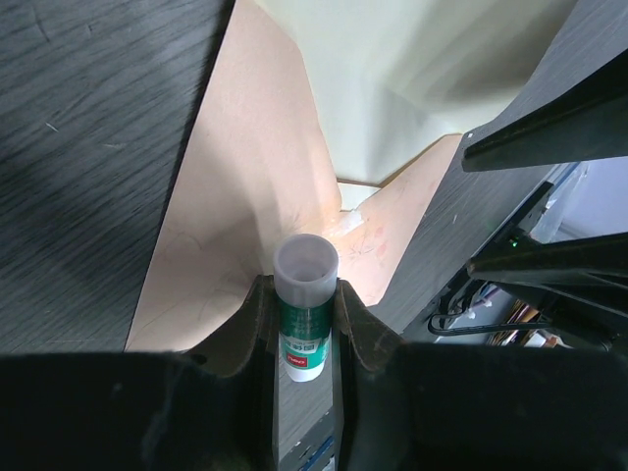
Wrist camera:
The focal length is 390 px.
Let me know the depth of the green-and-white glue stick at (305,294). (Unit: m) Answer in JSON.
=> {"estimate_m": 0.110}
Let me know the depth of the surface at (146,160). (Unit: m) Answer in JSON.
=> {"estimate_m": 0.094}
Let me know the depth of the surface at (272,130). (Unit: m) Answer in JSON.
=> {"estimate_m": 0.115}
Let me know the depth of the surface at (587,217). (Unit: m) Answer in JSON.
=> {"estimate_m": 0.648}
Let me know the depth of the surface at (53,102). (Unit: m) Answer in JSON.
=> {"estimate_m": 0.074}
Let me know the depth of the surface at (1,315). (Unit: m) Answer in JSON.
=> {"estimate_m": 0.088}
